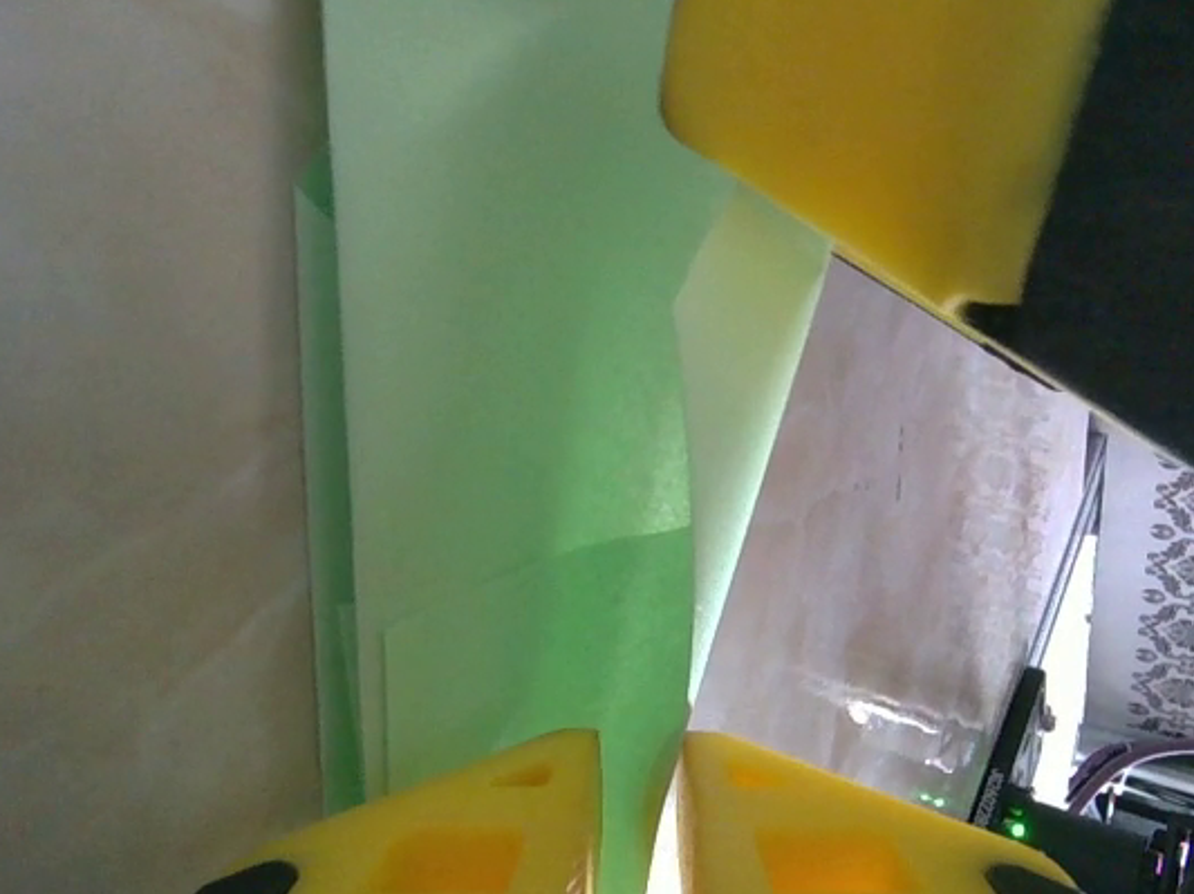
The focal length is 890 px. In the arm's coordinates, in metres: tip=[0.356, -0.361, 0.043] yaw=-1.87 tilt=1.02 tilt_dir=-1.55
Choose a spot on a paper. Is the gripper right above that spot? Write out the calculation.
Paper: at (514, 357)
Going straight down, the gripper lands at: (517, 732)
Offset right in the image ≈ 0.003 m
Offset up in the image ≈ 0.043 m
Image right, in the arm's axes = (cos(yaw), sin(yaw)) = (cos(-1.87), sin(-1.87)) = (-0.295, -0.956)
Image up, in the arm's axes = (-sin(yaw), cos(yaw)) = (0.956, -0.295)
Move = offset right × image right + offset up × image up = 0.003 × (-0.295, -0.956) + 0.043 × (0.956, -0.295) = (0.040, -0.016) m
New position = tip + move = (0.356, -0.361) + (0.040, -0.016) = (0.396, -0.377) m
Length of the move = √(0.040² + (-0.016)²) = 0.043 m
Lined up (within 0.02 m)? 0.043 ≥ 0.02, so no
